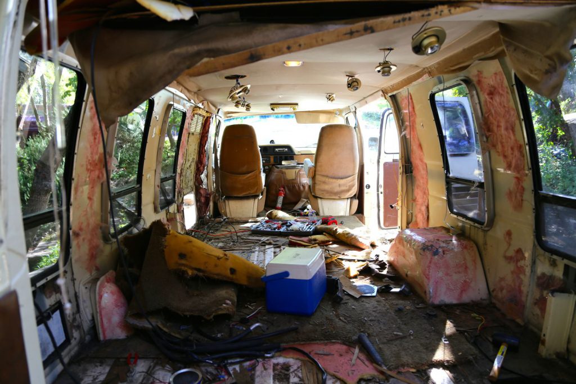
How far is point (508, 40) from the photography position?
2500 mm

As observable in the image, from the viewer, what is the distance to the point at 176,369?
2.55m

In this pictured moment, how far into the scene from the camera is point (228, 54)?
1848 mm

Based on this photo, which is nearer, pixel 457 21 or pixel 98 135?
pixel 457 21

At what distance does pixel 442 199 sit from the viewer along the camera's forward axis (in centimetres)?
443

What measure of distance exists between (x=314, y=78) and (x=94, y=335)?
3954 millimetres

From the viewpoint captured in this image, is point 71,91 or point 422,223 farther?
point 422,223

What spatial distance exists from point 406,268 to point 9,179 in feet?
12.0

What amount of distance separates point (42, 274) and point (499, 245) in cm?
378

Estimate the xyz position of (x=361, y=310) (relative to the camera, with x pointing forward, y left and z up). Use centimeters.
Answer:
(338, -70, -112)

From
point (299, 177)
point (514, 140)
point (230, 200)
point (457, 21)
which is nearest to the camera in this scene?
point (457, 21)

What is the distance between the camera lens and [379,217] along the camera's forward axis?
23.8 ft

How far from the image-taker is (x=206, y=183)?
7461 mm

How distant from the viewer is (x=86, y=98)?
8.89ft

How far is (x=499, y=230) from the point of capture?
3.38m

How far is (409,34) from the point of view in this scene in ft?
9.48

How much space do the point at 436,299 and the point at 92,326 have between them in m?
3.10

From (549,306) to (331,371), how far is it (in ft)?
5.33

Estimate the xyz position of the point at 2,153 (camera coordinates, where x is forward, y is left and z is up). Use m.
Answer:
(1.20, 0.96, 0.13)

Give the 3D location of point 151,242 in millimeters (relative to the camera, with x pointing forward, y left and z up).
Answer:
(3348, 1281, -476)

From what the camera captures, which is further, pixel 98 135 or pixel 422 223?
pixel 422 223

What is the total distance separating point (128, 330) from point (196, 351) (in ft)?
2.38

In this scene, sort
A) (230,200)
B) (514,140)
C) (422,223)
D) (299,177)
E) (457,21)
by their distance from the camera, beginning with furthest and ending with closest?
(299,177) > (230,200) > (422,223) > (514,140) > (457,21)
